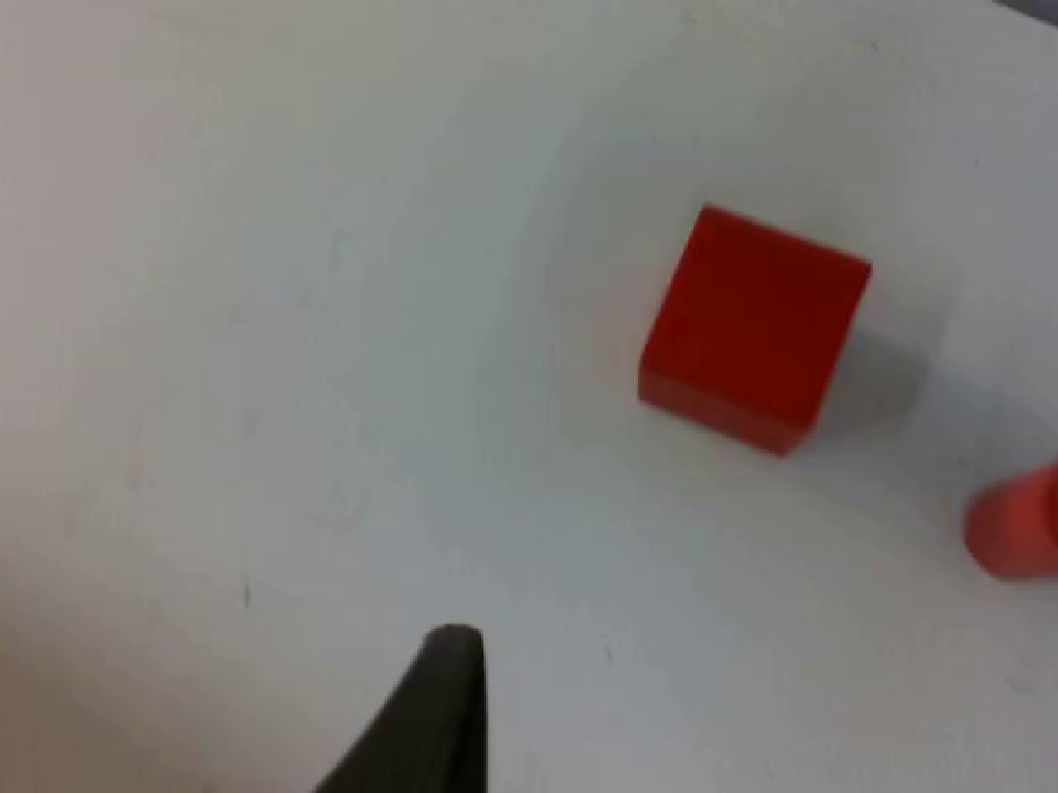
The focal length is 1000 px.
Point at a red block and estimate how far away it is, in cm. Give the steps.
Pixel: (751, 326)
Edge pixels: (714, 427), (785, 235)
Apparent size = sqrt((785 - 714)^2 + (427 - 235)^2) = 205 px
Actual size ≈ 5.9 cm
Distance from the camera = focal length * actual size / apparent size = 1000 * 5.9 / 205 = 28.8 cm
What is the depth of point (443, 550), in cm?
31.5
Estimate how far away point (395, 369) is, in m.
0.329
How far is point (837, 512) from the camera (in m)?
0.305
